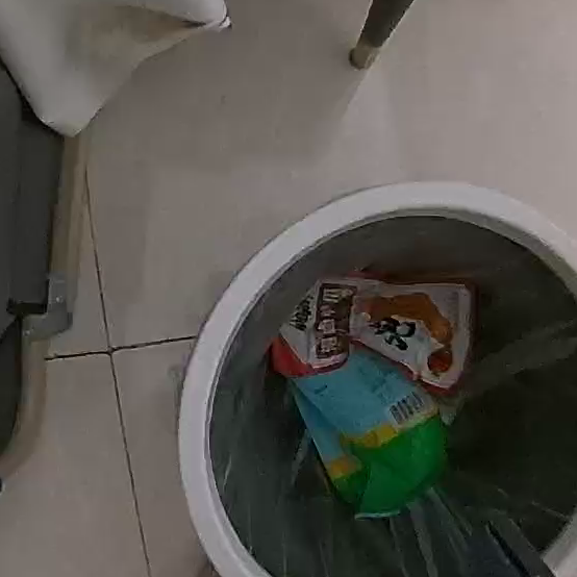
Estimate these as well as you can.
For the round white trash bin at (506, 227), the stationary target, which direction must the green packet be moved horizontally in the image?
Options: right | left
right
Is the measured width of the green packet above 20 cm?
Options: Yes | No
No
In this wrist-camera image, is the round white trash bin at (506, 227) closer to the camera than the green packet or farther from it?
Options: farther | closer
closer
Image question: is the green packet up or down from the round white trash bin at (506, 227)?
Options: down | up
down
